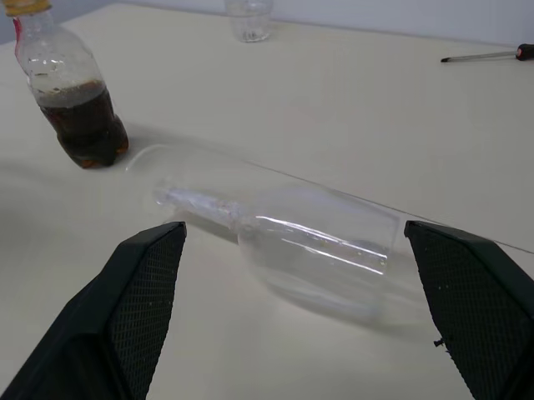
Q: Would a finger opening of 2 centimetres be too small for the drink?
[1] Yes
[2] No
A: 1
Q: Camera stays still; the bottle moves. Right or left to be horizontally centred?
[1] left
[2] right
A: 2
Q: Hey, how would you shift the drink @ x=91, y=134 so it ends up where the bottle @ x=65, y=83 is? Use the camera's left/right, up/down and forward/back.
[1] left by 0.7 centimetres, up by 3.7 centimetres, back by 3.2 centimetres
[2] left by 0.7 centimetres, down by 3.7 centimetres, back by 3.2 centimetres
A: 1
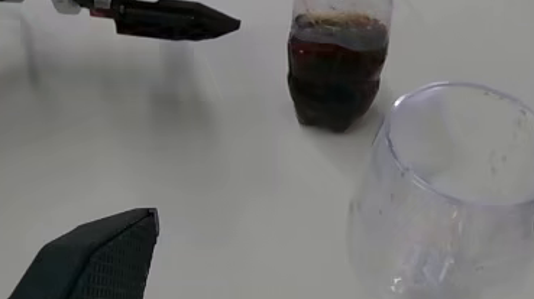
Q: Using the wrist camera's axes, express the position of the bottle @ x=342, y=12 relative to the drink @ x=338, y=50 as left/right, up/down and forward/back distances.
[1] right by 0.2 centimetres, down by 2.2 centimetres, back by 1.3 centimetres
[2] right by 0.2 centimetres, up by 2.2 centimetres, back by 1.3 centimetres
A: 2
